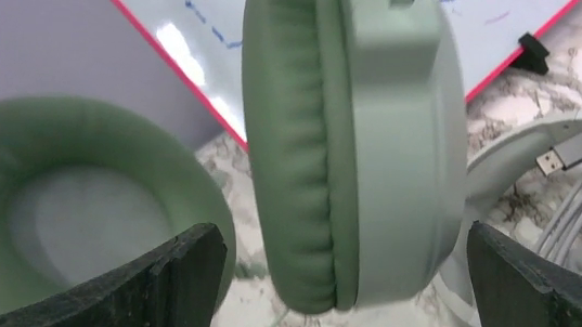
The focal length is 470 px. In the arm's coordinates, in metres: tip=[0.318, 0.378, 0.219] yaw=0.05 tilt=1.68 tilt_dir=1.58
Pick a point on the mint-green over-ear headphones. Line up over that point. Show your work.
Mint-green over-ear headphones: at (354, 105)
Spot straight below the gripper: (342, 233)
Offset right in the image ≈ 0.023 m
Offset up in the image ≈ -0.011 m (as if seen from straight overhead; perspective puts the point's pixel above the landing spot)
Image right, in the arm's axes = (cos(yaw), sin(yaw)) = (cos(0.05), sin(0.05)) = (0.999, 0.050)
Image up, in the arm's axes = (-sin(yaw), cos(yaw)) = (-0.050, 0.999)
Move = offset right * image right + offset up * image up = 0.023 * (0.999, 0.050) + (-0.011) * (-0.050, 0.999) = (0.024, -0.010) m
New position = tip + move = (0.318, 0.378) + (0.024, -0.010) = (0.342, 0.368) m
Distance to move = sqrt(0.024^2 + (-0.010)^2) = 0.026 m
Lined up already (within 0.02 m)? 0.026 >= 0.02, so no
